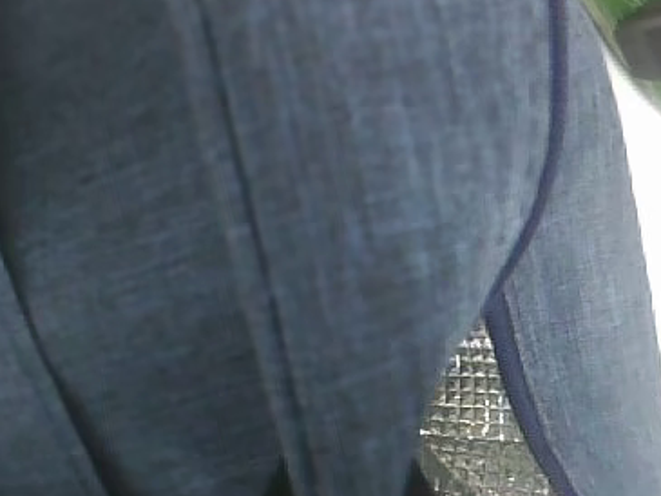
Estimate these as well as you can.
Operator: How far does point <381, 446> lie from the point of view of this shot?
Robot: about 8.9 cm
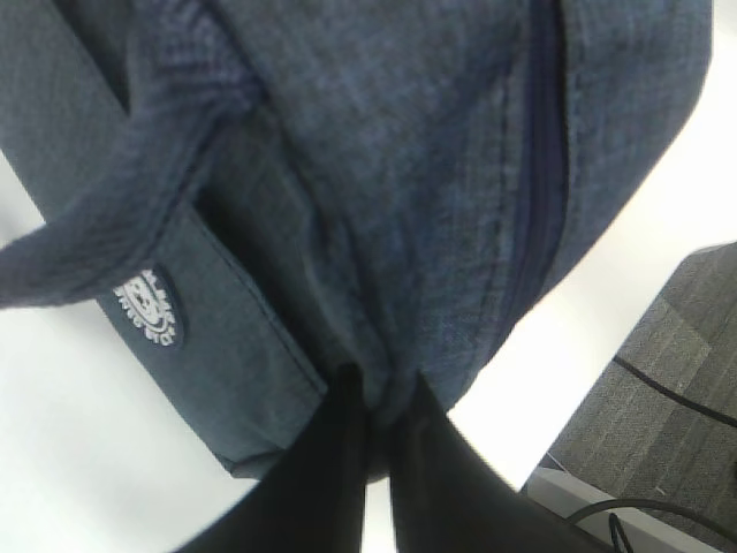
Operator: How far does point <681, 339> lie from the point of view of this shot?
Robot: about 126.4 cm
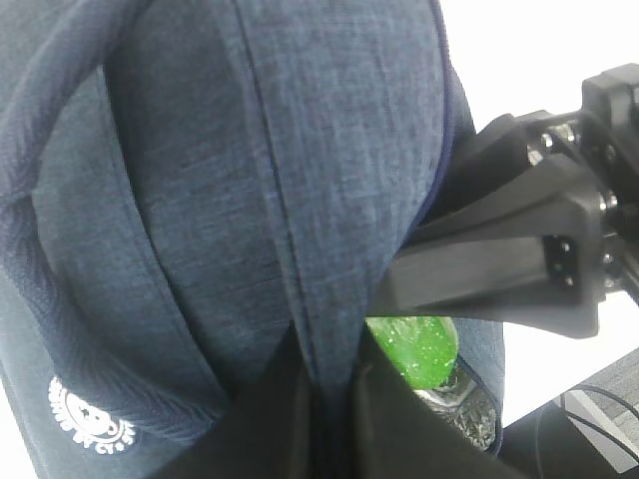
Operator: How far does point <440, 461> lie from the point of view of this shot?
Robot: about 6.4 cm
